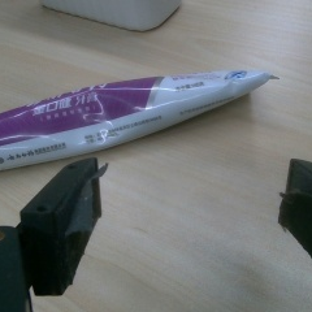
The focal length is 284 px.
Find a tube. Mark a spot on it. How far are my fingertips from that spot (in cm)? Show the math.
Where the fingertips would meet: pixel (188, 172), depth ≈ 11.2 cm
Tube: pixel (86, 120), depth ≈ 16.0 cm
Ahead = object depth - fingertip depth = 16.0 - 11.2 = 4.8 cm
Right of the fingertips ≈ -5.4 cm
Down from the fingertips ≈ -2.7 cm
Distance = √(ahead² + right² + down²) = √(4.8² + (-5.4)² + (-2.7)²) = 7.7 cm
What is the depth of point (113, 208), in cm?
15.3
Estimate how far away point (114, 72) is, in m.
0.22
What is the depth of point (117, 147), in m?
0.18
